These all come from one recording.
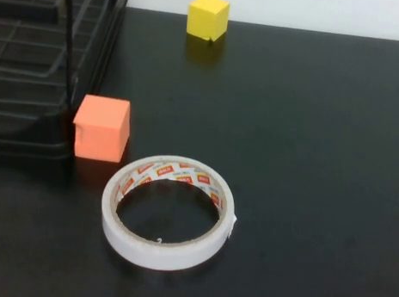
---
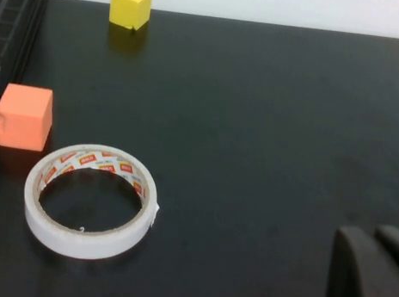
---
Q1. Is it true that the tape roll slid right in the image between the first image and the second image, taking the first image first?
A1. no

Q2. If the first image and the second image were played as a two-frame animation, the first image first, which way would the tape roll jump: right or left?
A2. left

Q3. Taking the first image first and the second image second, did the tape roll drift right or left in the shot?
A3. left

